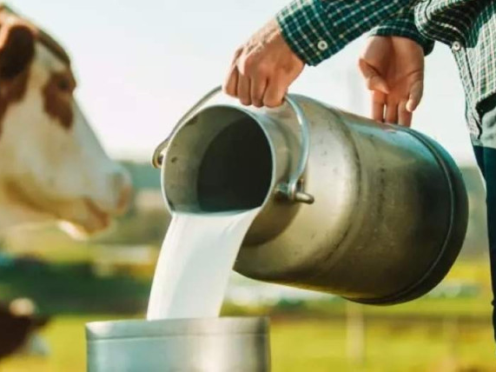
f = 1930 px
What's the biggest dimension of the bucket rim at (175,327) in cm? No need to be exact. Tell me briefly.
Maybe 21 centimeters.

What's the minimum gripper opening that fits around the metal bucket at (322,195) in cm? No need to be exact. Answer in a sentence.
My estimate is 24 centimeters.

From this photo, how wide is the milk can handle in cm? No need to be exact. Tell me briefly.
The milk can handle: about 17 centimeters.

